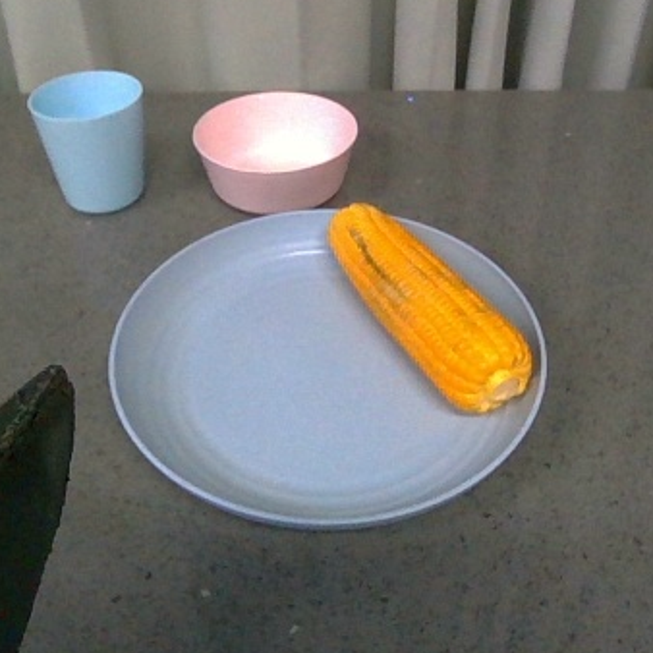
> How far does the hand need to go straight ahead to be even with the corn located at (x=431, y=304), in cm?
24.6
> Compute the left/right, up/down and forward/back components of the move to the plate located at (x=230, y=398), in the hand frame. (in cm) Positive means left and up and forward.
[+5.8, -21.5, +22.2]
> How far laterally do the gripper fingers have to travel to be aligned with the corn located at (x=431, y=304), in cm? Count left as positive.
-4.7
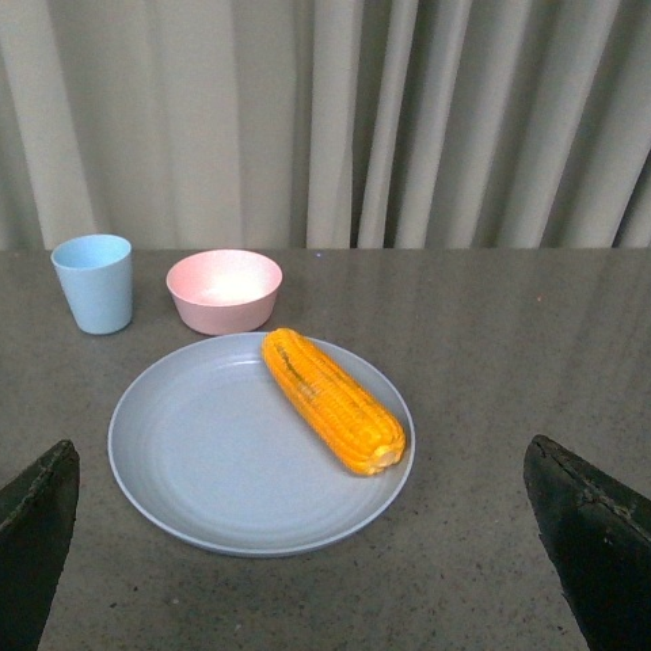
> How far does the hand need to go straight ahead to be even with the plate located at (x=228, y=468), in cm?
21.8
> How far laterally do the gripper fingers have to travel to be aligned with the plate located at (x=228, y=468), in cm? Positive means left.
+2.8
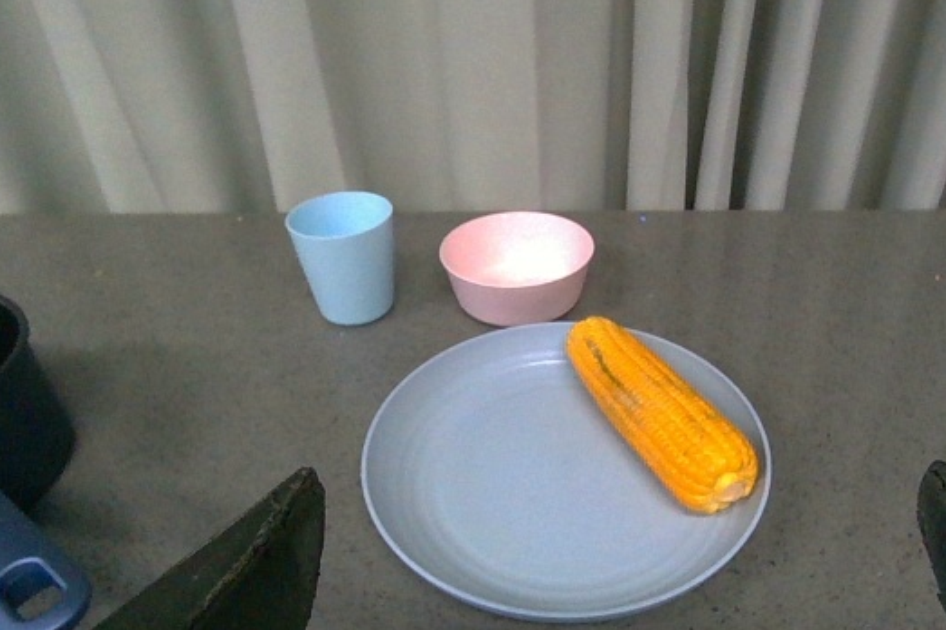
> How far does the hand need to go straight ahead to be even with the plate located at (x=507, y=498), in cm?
22.3
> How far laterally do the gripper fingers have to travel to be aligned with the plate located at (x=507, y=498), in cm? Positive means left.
+3.8
